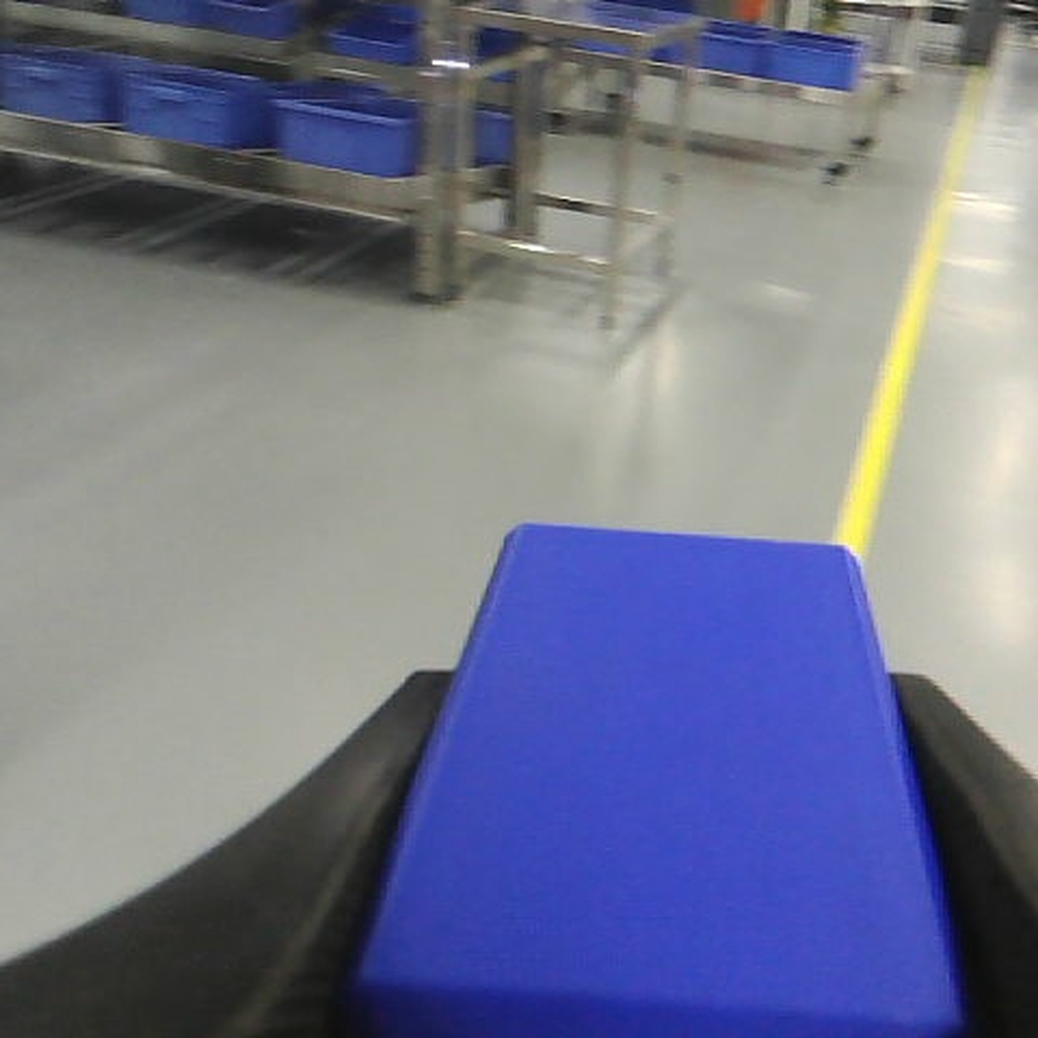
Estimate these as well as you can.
Give me the range from the camera to the blue bin at (195, 107).
Roughly 2.8 meters.

Could you tell me how long the blue bin at (195, 107) is in the real world?
Looks like 0.4 meters.

Looking at the blue bin at (195, 107), how wide is it?
Around 0.2 meters across.

